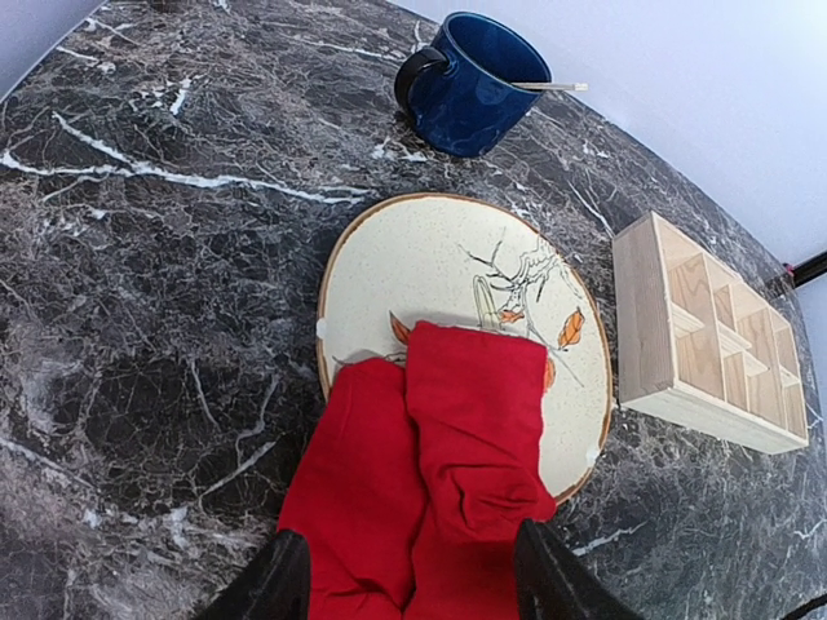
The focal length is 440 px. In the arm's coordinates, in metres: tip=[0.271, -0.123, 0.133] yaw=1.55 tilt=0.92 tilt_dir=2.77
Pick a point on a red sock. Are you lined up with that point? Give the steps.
Red sock: pixel (354, 500)
Going straight down, the gripper lands at: (302, 519)
Offset right in the picture ~ 0.022 m
Offset up in the picture ~ 0.010 m
Picture right, in the arm's axes = (cos(yaw), sin(yaw)) = (cos(1.55), sin(1.55)) = (0.021, 1.000)
Picture up, in the arm's axes = (-sin(yaw), cos(yaw)) = (-1.000, 0.021)
Move = offset right * picture right + offset up * picture up = 0.022 * (0.021, 1.000) + 0.010 * (-1.000, 0.021) = (-0.010, 0.022) m
Goal = tip + move = (0.271, -0.123) + (-0.010, 0.022) = (0.261, -0.101) m
Distance to move = sqrt((-0.010)**2 + 0.022**2) = 0.024 m
Lined up (within 0.02 m)? 0.024 >= 0.02, so no
